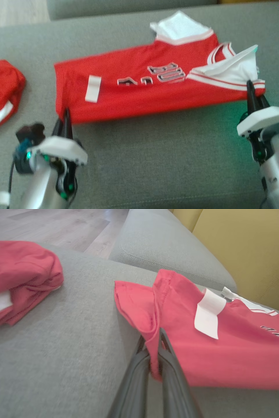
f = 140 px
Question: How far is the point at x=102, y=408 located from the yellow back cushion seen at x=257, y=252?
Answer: 80.1cm.

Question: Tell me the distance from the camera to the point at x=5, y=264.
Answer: 15.3cm.

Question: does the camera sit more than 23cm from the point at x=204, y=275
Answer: Yes.

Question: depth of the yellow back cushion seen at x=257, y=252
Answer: 57.8cm.

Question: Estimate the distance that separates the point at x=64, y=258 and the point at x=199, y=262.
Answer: 49.3cm.

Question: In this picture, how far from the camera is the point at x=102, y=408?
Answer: 12.1cm.

